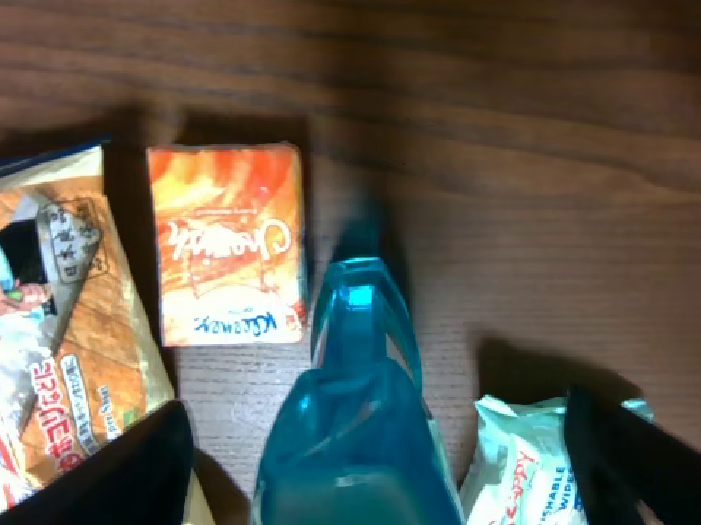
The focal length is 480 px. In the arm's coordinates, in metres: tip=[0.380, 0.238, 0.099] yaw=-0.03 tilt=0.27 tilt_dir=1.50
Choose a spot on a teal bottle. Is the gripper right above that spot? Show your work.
Teal bottle: pixel (355, 471)
Going straight down, the gripper lands at: (364, 434)
Gap right in the image ≈ -0.001 m
Gap up in the image ≈ 0.005 m (measured parallel to the ground, though from here the point appears below the landing spot)
Image right, in the arm's axes = (cos(yaw), sin(yaw)) = (cos(-0.03), sin(-0.03)) = (1.000, -0.030)
Image up, in the arm's axes = (-sin(yaw), cos(yaw)) = (0.030, 1.000)
Move = gap right × image right + gap up × image up = -0.001 × (1.000, -0.030) + 0.005 × (0.030, 1.000) = (-0.001, 0.005) m
Goal = tip + move = (0.380, 0.238) + (-0.001, 0.005) = (0.379, 0.243) m
Length of the move = √((-0.001)² + 0.005²) = 0.005 m
Lined up (within 0.02 m)? 0.005 < 0.02, so yes
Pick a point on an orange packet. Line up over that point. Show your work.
Orange packet: pixel (228, 201)
Going straight down, the gripper lands at: (364, 434)
Gap right in the image ≈ -0.046 m
Gap up in the image ≈ 0.044 m
Image right, in the arm's axes = (cos(yaw), sin(yaw)) = (cos(-0.03), sin(-0.03)) = (1.000, -0.030)
Image up, in the arm's axes = (-sin(yaw), cos(yaw)) = (0.030, 1.000)
Move = gap right × image right + gap up × image up = -0.046 × (1.000, -0.030) + 0.044 × (0.030, 1.000) = (-0.045, 0.045) m
Goal = tip + move = (0.380, 0.238) + (-0.045, 0.045) = (0.335, 0.283) m
Length of the move = √((-0.045)² + 0.045²) = 0.064 m
Lined up before moving (within 0.02 m)? 0.064 ≥ 0.02, so no
